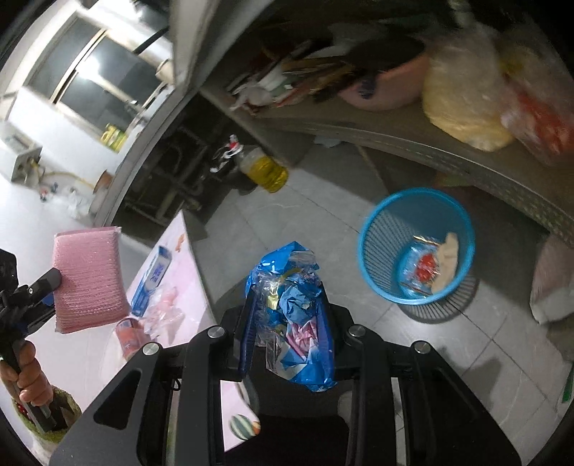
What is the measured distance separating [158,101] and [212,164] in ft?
2.479

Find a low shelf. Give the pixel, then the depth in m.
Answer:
(413, 140), 0.294 m

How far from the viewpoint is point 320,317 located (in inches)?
3.49

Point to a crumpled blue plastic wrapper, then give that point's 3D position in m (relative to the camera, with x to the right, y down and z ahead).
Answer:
[291, 308], at (0.003, 0.032, 0.094)

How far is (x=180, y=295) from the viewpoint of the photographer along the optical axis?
33.7 cm

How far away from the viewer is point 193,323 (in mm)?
273

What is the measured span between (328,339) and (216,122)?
1.577m

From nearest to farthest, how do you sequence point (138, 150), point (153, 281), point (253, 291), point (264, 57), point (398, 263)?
point (253, 291), point (153, 281), point (398, 263), point (264, 57), point (138, 150)

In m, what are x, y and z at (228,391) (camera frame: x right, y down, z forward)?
(-0.056, 0.153, 0.175)

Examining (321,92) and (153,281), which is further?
(153,281)

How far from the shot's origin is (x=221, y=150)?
1.232m

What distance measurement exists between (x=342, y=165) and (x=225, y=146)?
2.449 ft

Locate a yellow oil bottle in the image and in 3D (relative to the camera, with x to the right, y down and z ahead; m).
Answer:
(266,169), at (-0.095, -0.355, 1.111)

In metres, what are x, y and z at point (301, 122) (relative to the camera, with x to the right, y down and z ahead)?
(0.050, -0.344, 0.596)

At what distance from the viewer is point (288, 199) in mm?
1079

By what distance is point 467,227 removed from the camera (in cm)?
30.2

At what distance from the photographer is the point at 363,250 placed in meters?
0.453

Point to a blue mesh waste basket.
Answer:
(373, 258)

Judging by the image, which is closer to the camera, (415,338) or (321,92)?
(321,92)

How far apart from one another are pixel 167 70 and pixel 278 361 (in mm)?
1789

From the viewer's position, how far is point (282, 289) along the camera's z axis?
10.0 cm
